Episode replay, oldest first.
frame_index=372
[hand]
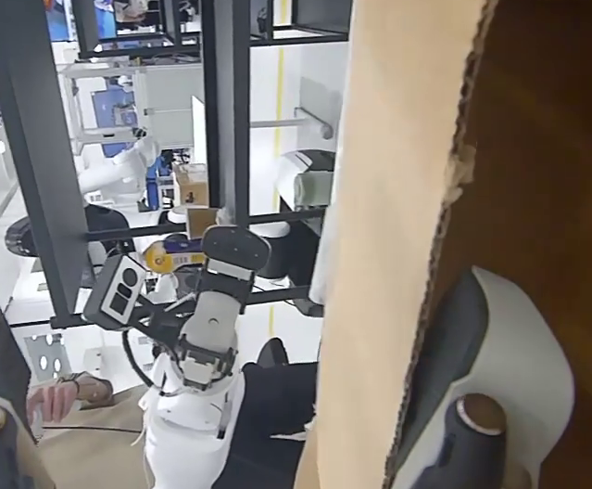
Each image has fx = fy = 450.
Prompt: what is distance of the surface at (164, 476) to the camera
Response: 20.7 inches

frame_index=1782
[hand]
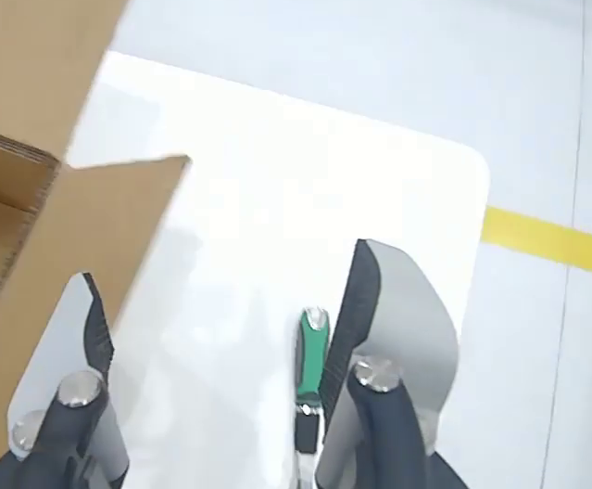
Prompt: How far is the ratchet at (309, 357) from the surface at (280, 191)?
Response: 6.2 inches

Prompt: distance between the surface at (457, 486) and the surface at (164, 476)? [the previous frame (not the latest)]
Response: 21.8 inches

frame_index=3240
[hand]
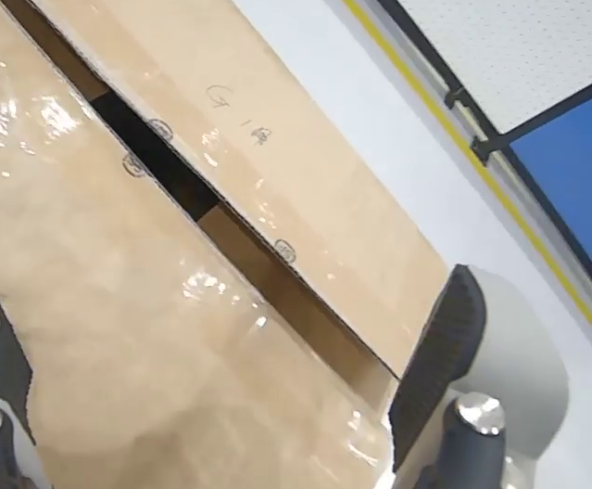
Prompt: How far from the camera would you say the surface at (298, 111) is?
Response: 8.9 inches

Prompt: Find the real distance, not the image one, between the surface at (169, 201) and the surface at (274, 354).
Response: 2.5 inches

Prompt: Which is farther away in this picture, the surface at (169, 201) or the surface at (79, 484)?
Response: the surface at (169, 201)

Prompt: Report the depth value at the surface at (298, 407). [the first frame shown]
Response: 42.8 inches

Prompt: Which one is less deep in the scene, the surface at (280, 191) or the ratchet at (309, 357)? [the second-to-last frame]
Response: the ratchet at (309, 357)

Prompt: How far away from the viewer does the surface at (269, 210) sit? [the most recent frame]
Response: 6.9 inches

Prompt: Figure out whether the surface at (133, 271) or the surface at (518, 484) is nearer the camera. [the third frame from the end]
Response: the surface at (518, 484)

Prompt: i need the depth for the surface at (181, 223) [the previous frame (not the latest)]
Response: 16.4 inches

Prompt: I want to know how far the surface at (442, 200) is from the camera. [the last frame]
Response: 76.7 inches

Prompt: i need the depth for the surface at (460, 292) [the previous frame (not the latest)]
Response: 16.9 inches

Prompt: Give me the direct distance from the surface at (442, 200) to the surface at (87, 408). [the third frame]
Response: 77.2 inches

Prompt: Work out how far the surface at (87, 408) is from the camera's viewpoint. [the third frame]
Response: 4.6 inches

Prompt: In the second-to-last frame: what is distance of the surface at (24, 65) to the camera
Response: 10.3 inches

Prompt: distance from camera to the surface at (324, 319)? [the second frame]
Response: 15.1 inches

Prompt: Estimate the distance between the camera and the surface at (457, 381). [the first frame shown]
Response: 3.3 inches

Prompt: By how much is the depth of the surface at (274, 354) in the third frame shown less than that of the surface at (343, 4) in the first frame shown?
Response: 61.2 inches

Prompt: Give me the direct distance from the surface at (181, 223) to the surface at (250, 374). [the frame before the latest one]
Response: 5.9 inches

